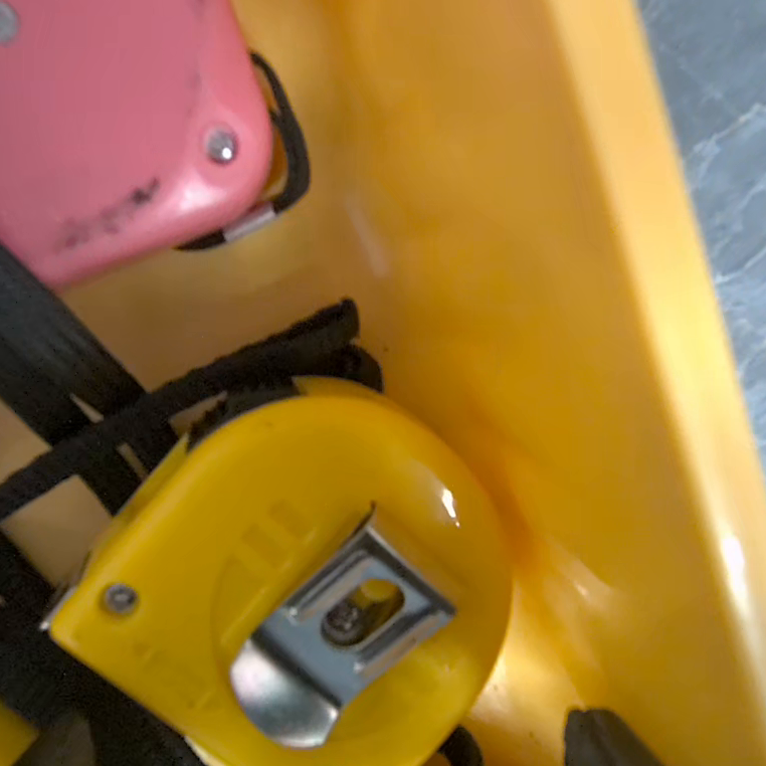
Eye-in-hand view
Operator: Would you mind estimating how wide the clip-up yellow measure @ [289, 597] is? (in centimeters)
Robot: 5.1
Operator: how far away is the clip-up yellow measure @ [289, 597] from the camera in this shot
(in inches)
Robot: 3.4
